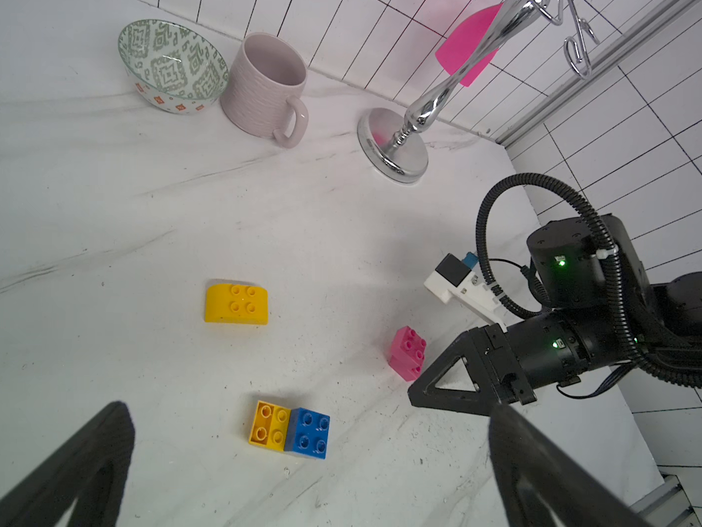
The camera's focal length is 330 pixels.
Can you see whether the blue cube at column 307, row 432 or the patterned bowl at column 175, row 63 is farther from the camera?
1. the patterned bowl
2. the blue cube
1
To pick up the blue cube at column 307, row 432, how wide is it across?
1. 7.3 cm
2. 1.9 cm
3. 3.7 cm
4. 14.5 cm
3
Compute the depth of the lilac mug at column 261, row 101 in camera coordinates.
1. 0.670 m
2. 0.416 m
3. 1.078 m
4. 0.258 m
2
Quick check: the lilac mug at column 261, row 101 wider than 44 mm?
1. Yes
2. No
1
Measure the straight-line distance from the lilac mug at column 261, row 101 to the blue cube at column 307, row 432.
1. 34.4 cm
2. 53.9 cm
1
